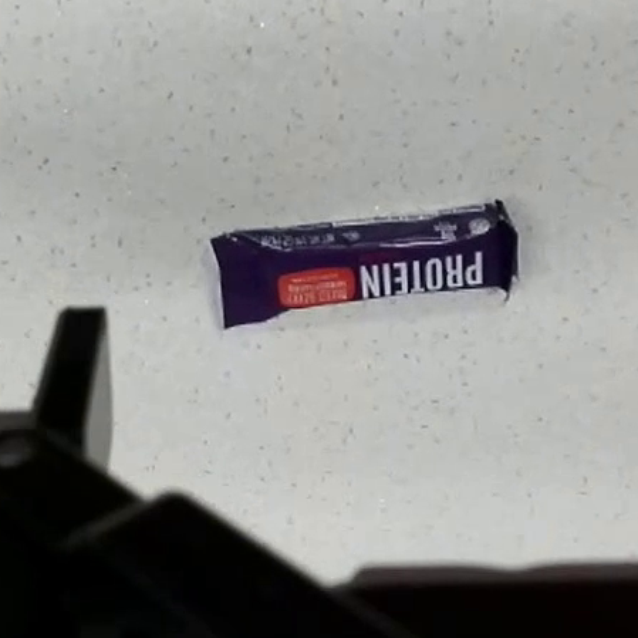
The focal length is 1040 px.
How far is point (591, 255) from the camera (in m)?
0.50
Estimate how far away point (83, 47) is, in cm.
45.4
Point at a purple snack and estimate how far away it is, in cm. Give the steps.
Position in the image: (331, 262)
Endpoints: (221, 280), (516, 243)
Apparent size = √((516 - 221)² + (280 - 243)²) = 297 px
Real size ≈ 13.7 cm
Distance from the camera = focal length × real size / apparent size = 1040 × 13.7 / 297 = 48.0 cm
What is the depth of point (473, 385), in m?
0.53
